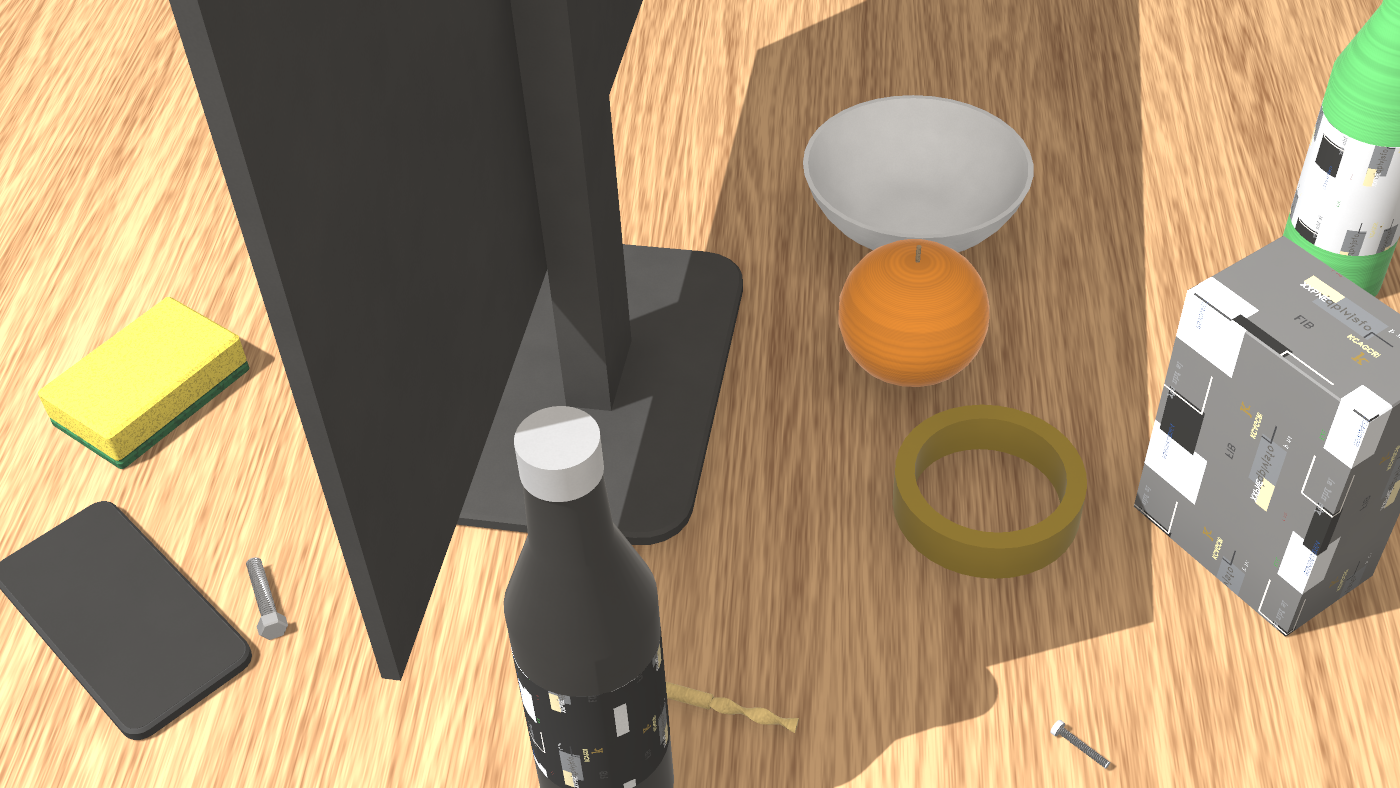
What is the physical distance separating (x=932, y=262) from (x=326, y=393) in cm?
40.7

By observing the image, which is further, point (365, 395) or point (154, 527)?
point (154, 527)

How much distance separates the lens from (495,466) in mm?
846

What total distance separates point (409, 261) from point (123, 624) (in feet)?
0.986

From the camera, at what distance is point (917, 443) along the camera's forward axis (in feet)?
2.718

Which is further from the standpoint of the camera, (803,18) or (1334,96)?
(803,18)

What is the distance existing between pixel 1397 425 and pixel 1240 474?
80 mm

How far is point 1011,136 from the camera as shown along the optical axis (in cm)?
97.1

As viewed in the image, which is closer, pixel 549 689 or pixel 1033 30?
pixel 549 689

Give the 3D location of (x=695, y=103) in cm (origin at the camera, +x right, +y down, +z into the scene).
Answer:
(-0.3, -19.4, 107.8)

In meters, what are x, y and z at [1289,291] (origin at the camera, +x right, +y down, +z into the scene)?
(0.261, -0.045, 0.713)

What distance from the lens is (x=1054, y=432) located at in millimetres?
831

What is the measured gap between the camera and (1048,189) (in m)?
1.003

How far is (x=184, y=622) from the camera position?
785 millimetres

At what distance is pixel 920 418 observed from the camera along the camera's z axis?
34.38 inches

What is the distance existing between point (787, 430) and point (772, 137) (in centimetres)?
25.9

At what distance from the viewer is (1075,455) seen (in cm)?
81.9
